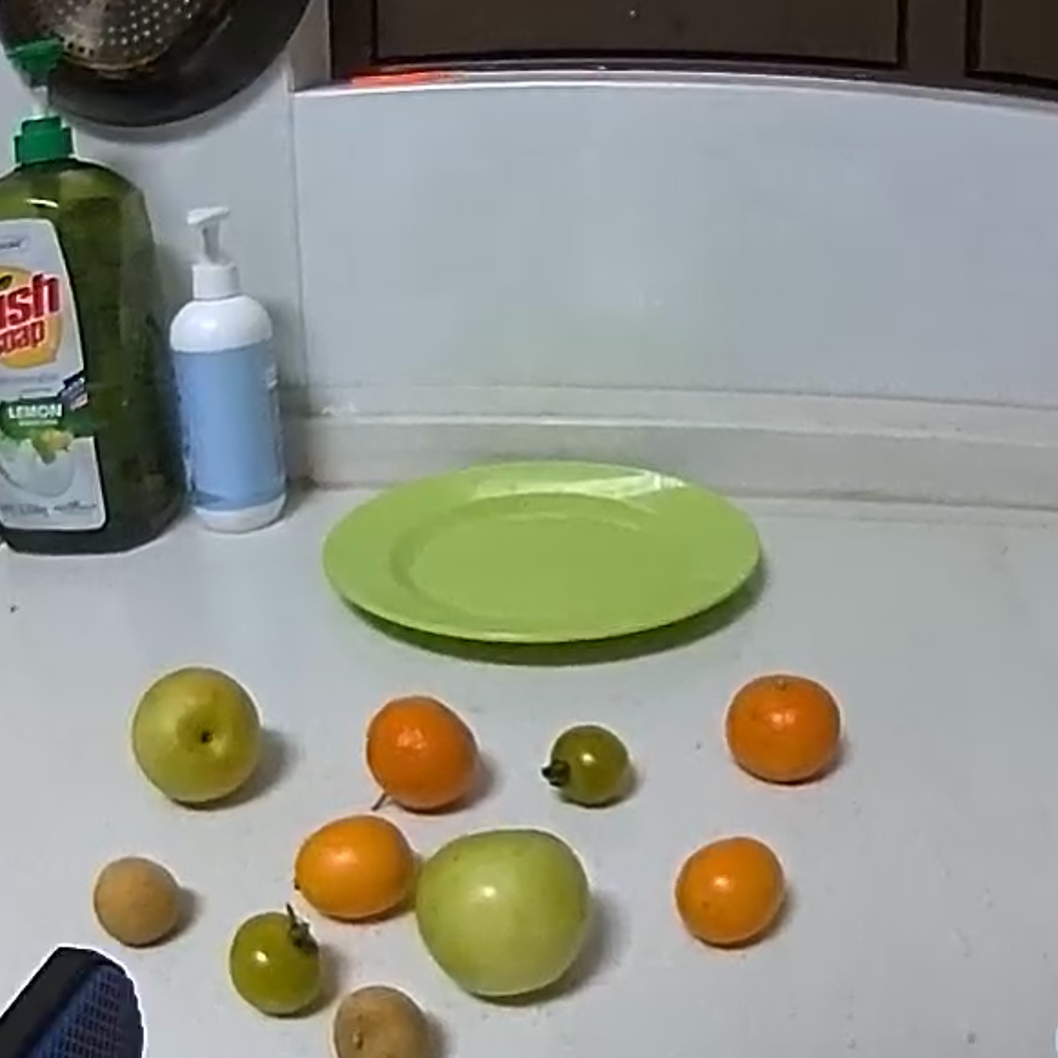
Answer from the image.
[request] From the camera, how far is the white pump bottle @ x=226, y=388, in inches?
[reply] about 23.0 inches
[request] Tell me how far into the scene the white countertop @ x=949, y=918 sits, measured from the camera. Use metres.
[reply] about 0.342 metres
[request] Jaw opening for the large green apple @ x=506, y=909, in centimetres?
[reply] about 4.9 centimetres
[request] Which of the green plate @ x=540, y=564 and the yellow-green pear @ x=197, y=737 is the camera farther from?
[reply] the green plate
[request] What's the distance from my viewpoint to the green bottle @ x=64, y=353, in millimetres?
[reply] about 543 millimetres
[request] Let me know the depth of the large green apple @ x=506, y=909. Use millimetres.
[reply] about 296 millimetres
